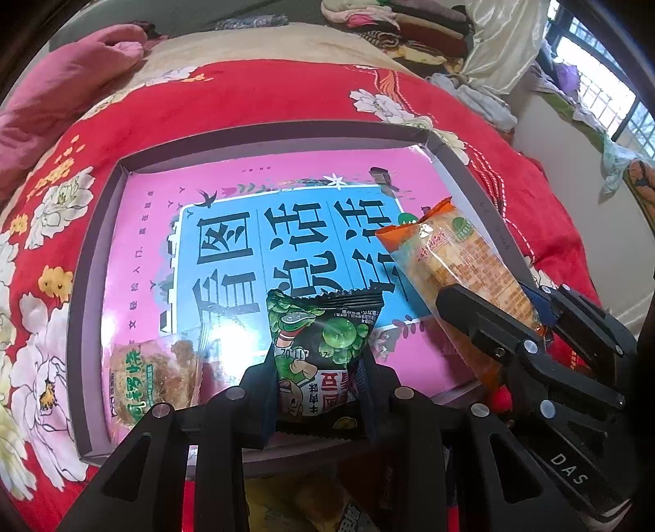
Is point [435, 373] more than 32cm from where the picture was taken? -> No.
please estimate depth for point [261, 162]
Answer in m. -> Looks like 0.192m.
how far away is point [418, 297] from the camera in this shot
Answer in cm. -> Around 15.3cm.
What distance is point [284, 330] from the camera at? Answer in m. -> Estimated at 0.099m.
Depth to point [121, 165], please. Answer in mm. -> Looks like 150mm.
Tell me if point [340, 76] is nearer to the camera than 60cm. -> Yes.
